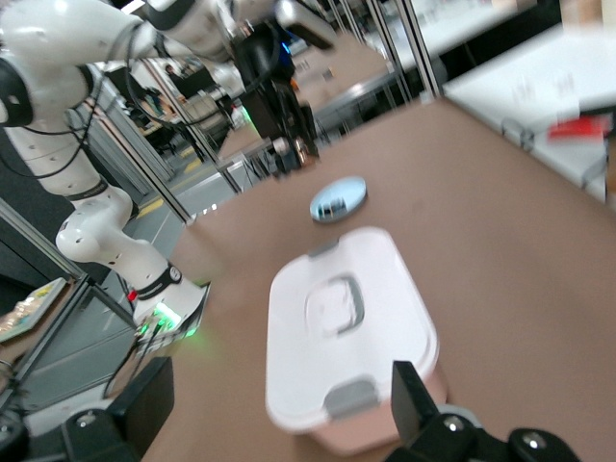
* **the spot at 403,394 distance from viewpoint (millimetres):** 128
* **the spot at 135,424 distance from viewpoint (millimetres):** 117
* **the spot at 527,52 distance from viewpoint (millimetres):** 1284
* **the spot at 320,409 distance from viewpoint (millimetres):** 455
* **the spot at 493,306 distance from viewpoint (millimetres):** 611
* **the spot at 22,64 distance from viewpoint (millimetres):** 610
